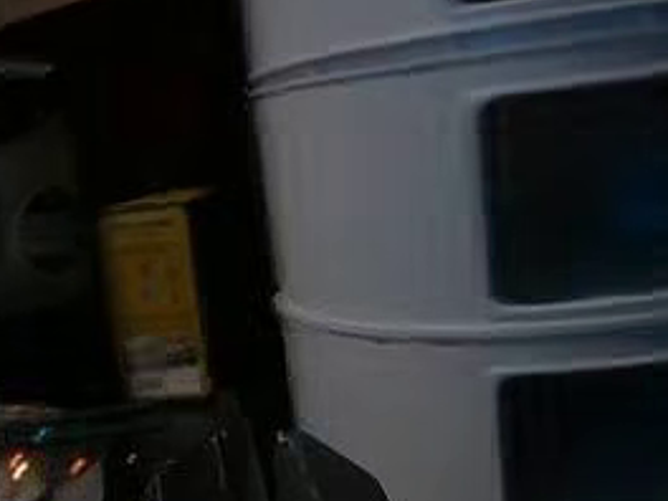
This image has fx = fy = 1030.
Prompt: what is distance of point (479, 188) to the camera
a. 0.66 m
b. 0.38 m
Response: b

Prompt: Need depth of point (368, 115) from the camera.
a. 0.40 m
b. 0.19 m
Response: a

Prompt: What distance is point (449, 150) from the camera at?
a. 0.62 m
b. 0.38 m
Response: b

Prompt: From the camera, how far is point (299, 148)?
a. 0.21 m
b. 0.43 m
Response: b

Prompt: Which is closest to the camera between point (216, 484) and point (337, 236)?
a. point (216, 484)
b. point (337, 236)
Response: a

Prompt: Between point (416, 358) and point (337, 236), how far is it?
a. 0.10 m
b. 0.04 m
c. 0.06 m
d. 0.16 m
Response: c

